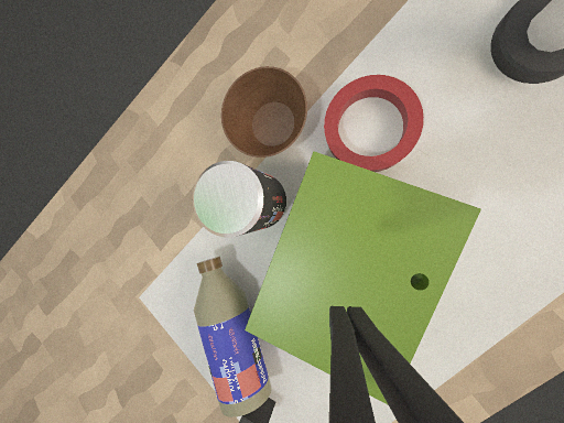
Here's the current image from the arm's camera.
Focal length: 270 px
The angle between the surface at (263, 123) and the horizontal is 0 deg.
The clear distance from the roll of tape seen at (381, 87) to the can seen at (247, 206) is 7cm.
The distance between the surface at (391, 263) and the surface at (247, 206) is 15cm.
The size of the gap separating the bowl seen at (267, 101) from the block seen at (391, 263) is 3cm.
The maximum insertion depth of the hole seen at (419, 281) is 2cm.
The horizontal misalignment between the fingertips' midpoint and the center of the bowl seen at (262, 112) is 19cm.
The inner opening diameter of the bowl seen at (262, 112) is 10cm.
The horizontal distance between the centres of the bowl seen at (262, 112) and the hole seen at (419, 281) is 24cm.
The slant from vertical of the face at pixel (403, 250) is 90 deg.
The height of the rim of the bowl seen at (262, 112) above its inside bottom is 5cm.
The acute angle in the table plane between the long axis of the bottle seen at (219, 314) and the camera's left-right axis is 73 deg.
